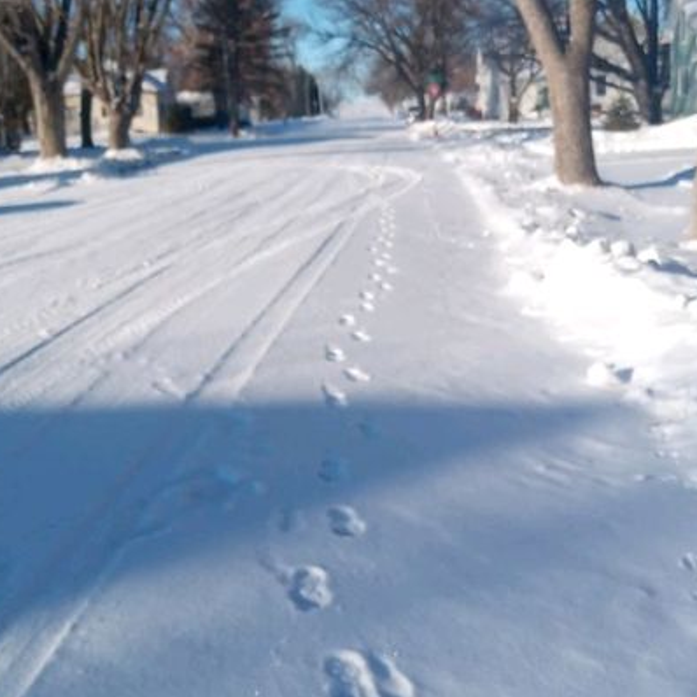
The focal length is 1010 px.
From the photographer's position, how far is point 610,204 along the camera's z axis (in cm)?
1653

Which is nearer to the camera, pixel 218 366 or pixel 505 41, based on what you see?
pixel 218 366

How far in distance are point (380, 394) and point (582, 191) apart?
39.7 ft

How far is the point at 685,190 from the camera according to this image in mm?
19066

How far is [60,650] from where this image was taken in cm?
370

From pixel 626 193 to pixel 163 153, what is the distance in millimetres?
27483

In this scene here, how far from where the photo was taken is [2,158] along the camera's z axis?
40793 millimetres

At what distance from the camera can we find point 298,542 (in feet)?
14.9

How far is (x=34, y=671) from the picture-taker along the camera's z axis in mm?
3575

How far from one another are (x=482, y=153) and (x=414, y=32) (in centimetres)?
3475

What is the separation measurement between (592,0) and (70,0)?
20231mm

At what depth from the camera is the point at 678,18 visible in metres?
48.9

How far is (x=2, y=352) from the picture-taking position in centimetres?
776

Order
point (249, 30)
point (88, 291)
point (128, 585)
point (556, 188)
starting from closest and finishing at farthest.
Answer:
point (128, 585), point (88, 291), point (556, 188), point (249, 30)

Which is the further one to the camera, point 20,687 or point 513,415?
point 513,415

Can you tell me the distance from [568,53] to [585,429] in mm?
12751

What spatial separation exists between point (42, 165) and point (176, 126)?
44.5 metres

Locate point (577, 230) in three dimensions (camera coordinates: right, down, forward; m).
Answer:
(2.75, -1.44, 12.29)

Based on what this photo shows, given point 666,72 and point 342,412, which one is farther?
point 666,72

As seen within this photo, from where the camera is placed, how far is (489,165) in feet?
85.6

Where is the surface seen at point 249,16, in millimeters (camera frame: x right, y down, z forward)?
(-6583, -22147, 65576)

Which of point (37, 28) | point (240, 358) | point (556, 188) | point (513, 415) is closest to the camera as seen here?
point (513, 415)

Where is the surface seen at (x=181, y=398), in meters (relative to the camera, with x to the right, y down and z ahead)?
(-1.09, 0.32, 6.55)
